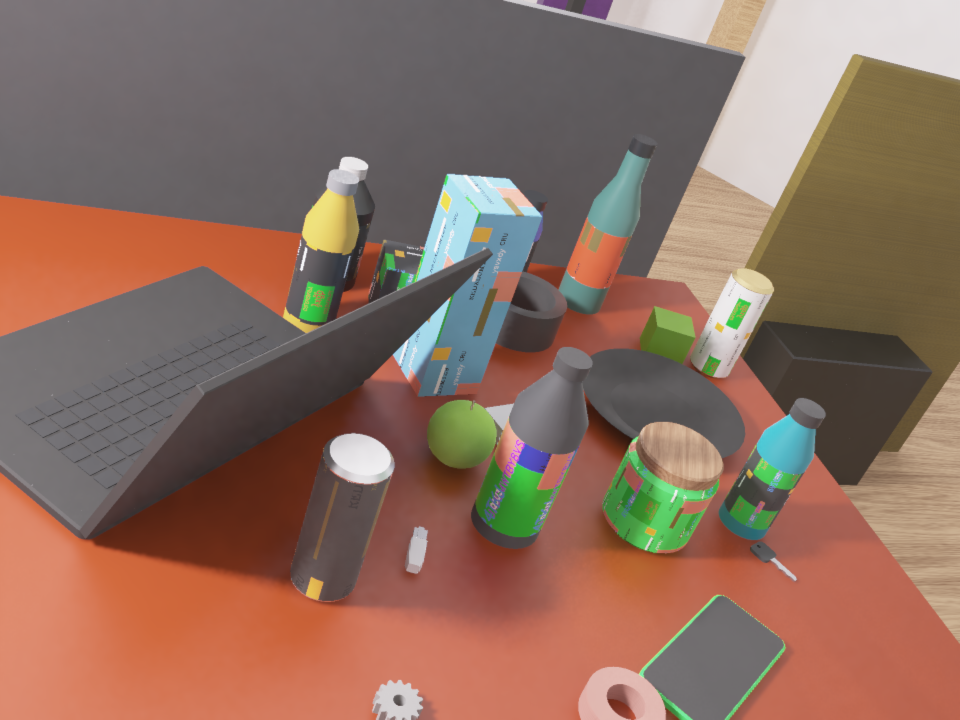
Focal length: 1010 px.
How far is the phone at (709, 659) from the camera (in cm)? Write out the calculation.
Physical size: about 7.3 cm
Endpoints: (681, 631), (747, 696)
Size in the image = sqrt((747 - 681)^2 + (696 - 631)^2) = 93 px
Distance = focal length * physical size / size in the image = 1010 * 7.3 / 93 = 79.3 cm
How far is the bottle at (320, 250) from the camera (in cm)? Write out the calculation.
Physical size: about 5.3 cm
Endpoints: (300, 245), (351, 258)
Size in the image = sqrt((351 - 300)^2 + (258 - 245)^2) = 53 px
Distance = focal length * physical size / size in the image = 1010 * 5.3 / 53 = 101.0 cm
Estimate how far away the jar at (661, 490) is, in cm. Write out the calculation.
Physical size: about 12.1 cm
Endpoints: (634, 545), (691, 430)
Size in the image = sqrt((691 - 634)^2 + (545 - 430)^2) = 128 px
Distance = focal length * physical size / size in the image = 1010 * 12.1 / 128 = 95.5 cm
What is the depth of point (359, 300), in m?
1.16
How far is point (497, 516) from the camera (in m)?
0.89
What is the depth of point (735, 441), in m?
1.12
